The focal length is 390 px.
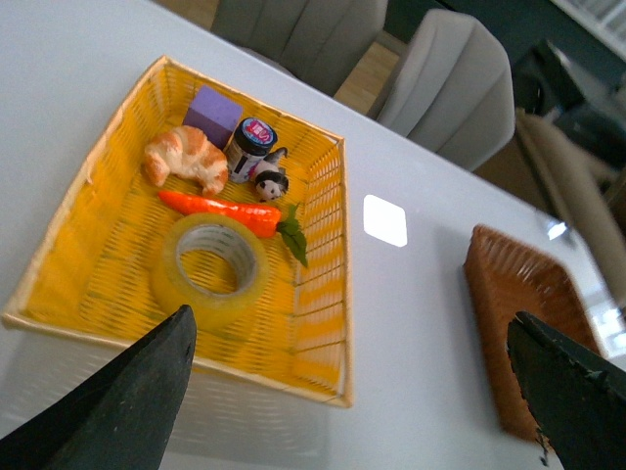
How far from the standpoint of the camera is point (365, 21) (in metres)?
1.086

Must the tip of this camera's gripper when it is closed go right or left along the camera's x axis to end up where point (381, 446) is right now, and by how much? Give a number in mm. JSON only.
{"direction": "right", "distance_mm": 65}

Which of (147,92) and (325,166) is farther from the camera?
(325,166)

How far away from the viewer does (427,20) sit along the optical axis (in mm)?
1011

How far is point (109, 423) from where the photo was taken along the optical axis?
65 millimetres

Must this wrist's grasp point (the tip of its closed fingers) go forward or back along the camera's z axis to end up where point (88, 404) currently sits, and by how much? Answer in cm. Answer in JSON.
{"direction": "back", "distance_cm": 3.6}

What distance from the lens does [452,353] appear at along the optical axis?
548mm

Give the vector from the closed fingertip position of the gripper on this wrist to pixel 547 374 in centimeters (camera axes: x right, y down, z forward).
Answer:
(4.2, 0.8, -1.7)

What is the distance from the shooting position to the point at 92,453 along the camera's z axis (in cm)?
6.1

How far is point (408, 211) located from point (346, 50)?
2.235 feet

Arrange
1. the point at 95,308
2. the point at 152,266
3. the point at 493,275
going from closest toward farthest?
the point at 95,308 → the point at 152,266 → the point at 493,275

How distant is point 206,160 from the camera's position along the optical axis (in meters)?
0.455

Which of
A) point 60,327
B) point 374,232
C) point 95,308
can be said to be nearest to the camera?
point 60,327

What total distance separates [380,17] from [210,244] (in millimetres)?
951

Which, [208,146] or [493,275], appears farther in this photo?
[493,275]

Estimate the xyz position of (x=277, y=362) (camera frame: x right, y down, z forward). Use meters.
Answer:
(-0.036, 0.127, 0.404)

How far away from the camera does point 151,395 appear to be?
0.078 meters

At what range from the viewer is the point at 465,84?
3.756 feet

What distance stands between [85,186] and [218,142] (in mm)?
180

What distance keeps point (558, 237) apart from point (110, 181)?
97.5 cm

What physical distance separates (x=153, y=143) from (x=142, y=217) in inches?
3.35

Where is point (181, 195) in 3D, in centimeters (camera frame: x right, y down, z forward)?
(-14.6, -5.0, 43.6)

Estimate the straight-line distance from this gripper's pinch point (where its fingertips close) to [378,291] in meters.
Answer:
0.452

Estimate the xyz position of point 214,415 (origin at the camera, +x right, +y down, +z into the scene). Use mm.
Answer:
(-87, 157, 347)

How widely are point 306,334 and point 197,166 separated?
0.229m

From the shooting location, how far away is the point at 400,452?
42.1cm

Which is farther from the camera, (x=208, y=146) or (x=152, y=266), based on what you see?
(x=208, y=146)
